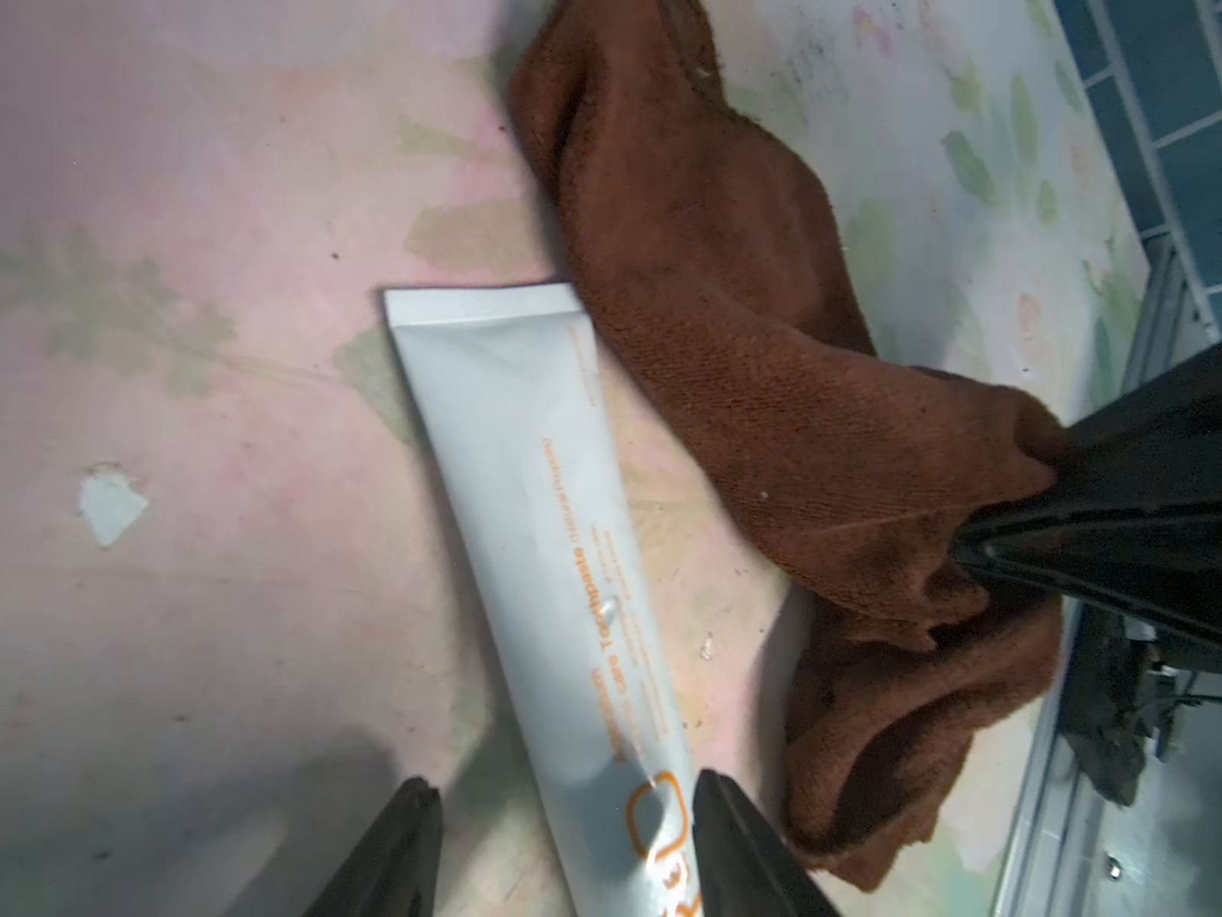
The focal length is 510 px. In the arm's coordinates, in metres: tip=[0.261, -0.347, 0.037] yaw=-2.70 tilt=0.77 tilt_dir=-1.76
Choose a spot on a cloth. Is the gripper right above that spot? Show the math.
Cloth: at (853, 453)
Spot straight below the gripper: (543, 749)
Error right in the image ≈ 0.073 m
Error up in the image ≈ 0.059 m
Image right, in the arm's axes = (cos(yaw), sin(yaw)) = (cos(-2.70), sin(-2.70)) = (-0.904, -0.427)
Image up, in the arm's axes = (-sin(yaw), cos(yaw)) = (0.427, -0.904)
Move = error right × image right + error up × image up = 0.073 × (-0.904, -0.427) + 0.059 × (0.427, -0.904) = (-0.041, -0.085) m
Goal = tip + move = (0.261, -0.347) + (-0.041, -0.085) = (0.220, -0.432) m
Length of the move = √((-0.041)² + (-0.085)²) = 0.094 m
Lined up (within 0.02 m)? 0.094 ≥ 0.02, so no
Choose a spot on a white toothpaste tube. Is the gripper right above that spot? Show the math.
White toothpaste tube: at (497, 351)
Spot straight below the gripper: (543, 749)
Error right in the image ≈ -0.009 m
Error up in the image ≈ 0.079 m
Image right, in the arm's axes = (cos(yaw), sin(yaw)) = (cos(-2.70), sin(-2.70)) = (-0.904, -0.427)
Image up, in the arm's axes = (-sin(yaw), cos(yaw)) = (0.427, -0.904)
Move = error right × image right + error up × image up = -0.009 × (-0.904, -0.427) + 0.079 × (0.427, -0.904) = (0.042, -0.068) m
Goal = tip + move = (0.261, -0.347) + (0.042, -0.068) = (0.303, -0.415) m
Length of the move = √(0.042² + (-0.068)²) = 0.080 m
Lined up (within 0.02 m)? 0.080 ≥ 0.02, so no
